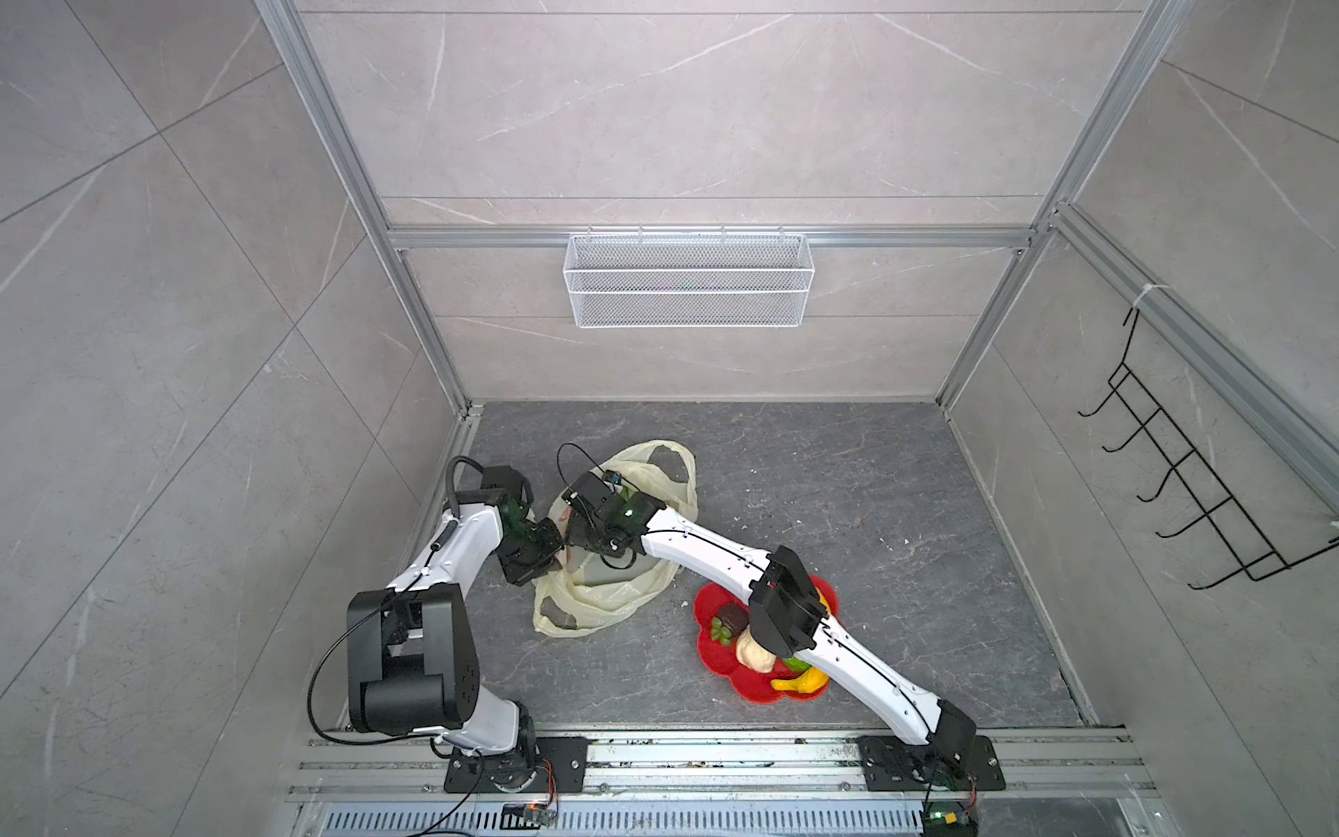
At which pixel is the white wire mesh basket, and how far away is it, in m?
(607, 288), 0.952 m
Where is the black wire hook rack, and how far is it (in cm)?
(1253, 558), 59.7 cm
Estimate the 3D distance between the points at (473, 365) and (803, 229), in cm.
77.9
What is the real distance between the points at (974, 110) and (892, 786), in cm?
102.6
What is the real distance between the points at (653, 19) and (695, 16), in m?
0.058
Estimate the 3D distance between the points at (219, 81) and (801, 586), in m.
0.954
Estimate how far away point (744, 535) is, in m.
1.007
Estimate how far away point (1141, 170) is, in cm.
74.8
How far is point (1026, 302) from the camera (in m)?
1.011
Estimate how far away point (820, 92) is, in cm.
76.8
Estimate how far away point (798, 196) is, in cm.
89.0
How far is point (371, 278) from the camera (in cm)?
91.7
